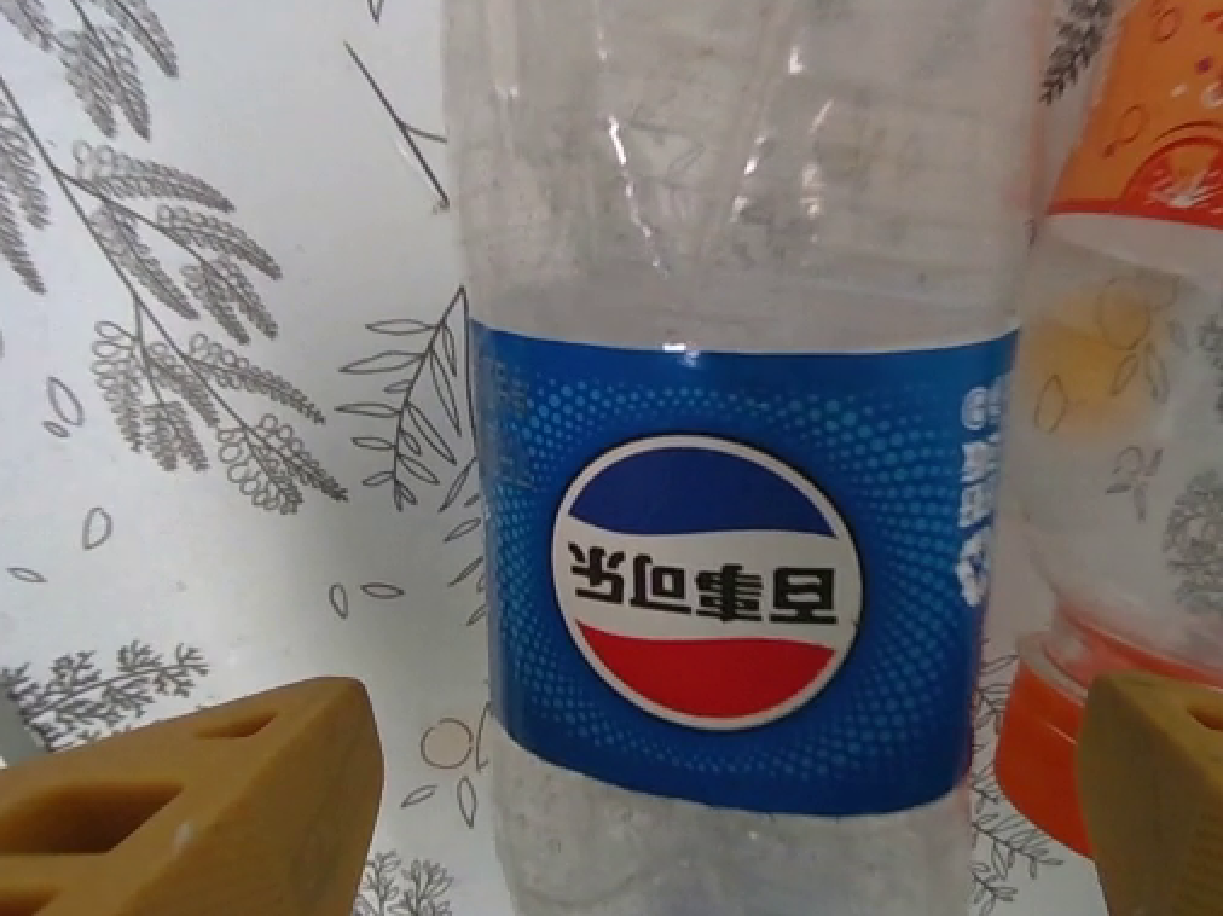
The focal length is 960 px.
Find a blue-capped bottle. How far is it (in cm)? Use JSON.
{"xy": [745, 27], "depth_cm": 12.3}
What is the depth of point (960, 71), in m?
0.130
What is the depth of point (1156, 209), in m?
0.102
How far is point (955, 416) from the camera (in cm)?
7.9
